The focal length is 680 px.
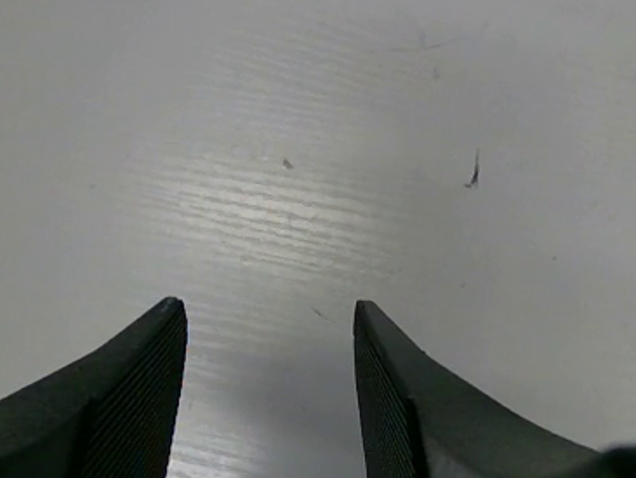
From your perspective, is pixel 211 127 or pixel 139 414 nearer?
pixel 139 414

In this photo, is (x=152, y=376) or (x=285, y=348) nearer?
(x=152, y=376)

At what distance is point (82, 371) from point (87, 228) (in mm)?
158

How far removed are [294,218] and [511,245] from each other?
3.15 inches

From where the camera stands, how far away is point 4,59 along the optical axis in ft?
0.829

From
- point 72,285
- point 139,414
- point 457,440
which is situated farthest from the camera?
point 72,285

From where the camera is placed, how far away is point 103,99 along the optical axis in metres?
0.252

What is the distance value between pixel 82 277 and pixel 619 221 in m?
0.198

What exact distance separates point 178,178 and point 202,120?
2.3 cm

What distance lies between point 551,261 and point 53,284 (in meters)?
0.182

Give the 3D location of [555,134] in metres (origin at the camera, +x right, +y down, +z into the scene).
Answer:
(0.088, -0.039, 0.256)

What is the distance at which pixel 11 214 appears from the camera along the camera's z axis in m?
0.247

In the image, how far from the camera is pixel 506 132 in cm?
25.5

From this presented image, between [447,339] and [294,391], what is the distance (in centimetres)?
5.8

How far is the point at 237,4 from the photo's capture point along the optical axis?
257 mm

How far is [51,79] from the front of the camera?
253 millimetres

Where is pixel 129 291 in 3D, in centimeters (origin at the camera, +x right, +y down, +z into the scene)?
(-6.9, 1.9, 24.6)

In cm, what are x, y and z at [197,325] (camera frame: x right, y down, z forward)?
(-4.4, 3.1, 24.5)

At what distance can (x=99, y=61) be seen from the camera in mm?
254

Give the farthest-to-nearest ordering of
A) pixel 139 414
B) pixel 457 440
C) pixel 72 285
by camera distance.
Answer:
pixel 72 285 > pixel 139 414 > pixel 457 440

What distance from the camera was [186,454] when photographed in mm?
241

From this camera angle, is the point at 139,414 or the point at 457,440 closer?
the point at 457,440

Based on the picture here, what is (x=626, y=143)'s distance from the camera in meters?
0.256
